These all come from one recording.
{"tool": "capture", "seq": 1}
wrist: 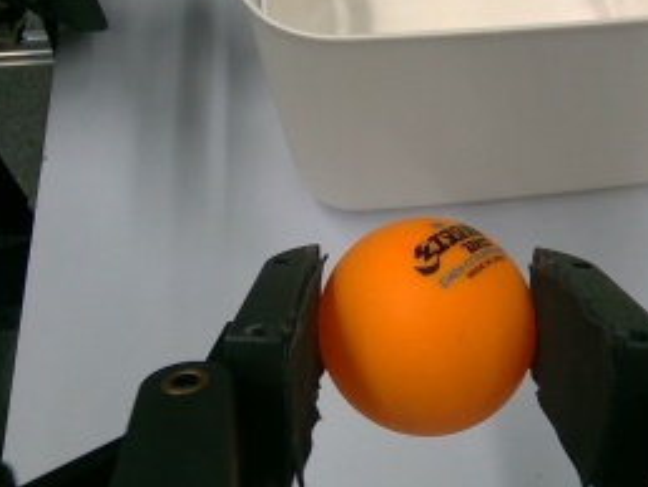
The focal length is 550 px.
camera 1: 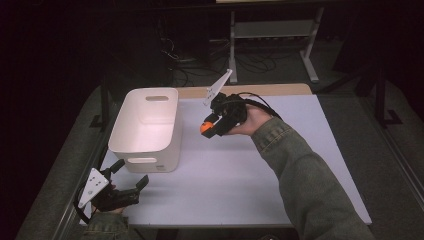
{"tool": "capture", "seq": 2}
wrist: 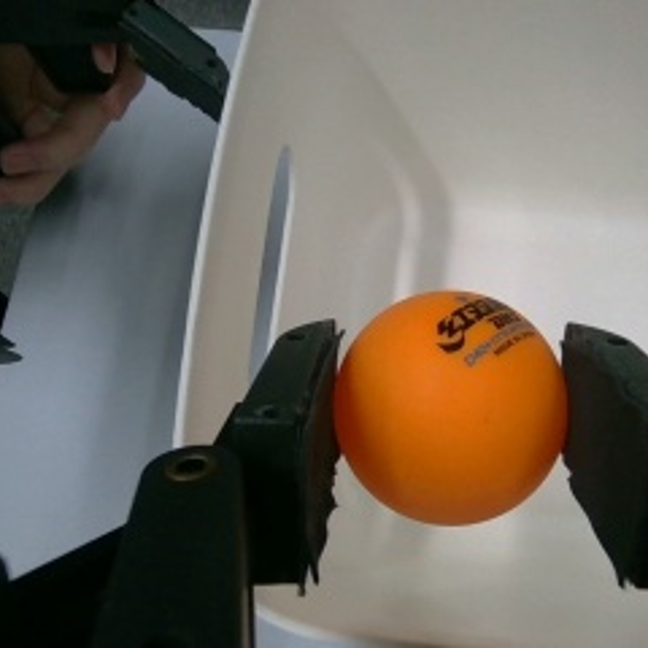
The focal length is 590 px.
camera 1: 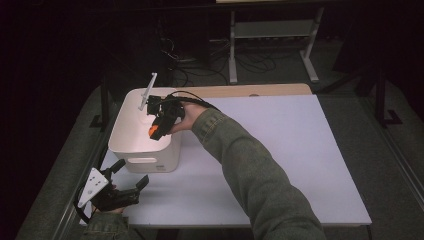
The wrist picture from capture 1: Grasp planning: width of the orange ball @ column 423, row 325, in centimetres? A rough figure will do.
3
